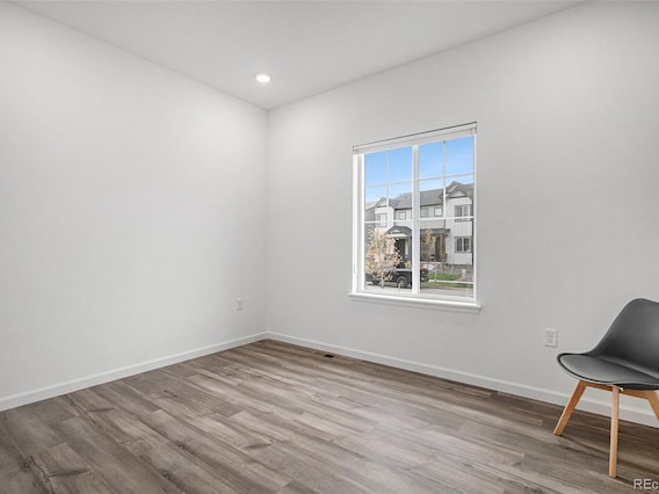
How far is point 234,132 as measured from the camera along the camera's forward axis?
4069mm

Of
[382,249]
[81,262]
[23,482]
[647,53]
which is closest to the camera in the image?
[23,482]

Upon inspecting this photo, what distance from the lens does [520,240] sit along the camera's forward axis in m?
2.68

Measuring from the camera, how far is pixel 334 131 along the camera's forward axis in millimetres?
3806

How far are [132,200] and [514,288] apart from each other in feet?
10.7

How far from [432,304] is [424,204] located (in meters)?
0.91

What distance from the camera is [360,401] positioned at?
2603 mm

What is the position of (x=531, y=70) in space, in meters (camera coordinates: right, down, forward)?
(1.52, -1.32, 2.64)

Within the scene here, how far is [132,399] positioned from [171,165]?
6.79 feet

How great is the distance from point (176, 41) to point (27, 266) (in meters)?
2.09

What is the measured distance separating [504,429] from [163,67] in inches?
160

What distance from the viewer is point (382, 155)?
142 inches

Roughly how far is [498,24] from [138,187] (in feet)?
10.6

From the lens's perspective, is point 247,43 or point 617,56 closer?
point 617,56

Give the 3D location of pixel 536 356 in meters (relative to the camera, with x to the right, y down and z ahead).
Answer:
(1.53, 0.81, 2.60)

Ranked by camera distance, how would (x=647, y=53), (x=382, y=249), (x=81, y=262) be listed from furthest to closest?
1. (x=382, y=249)
2. (x=81, y=262)
3. (x=647, y=53)

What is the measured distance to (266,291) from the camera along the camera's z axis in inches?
174

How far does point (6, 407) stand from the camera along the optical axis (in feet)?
8.23

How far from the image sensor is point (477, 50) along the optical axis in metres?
2.88

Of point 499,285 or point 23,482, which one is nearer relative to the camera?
point 23,482

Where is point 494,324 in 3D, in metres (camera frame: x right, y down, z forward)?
(1.30, 0.61, 2.78)

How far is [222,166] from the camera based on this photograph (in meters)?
3.93

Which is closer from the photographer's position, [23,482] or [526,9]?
[23,482]
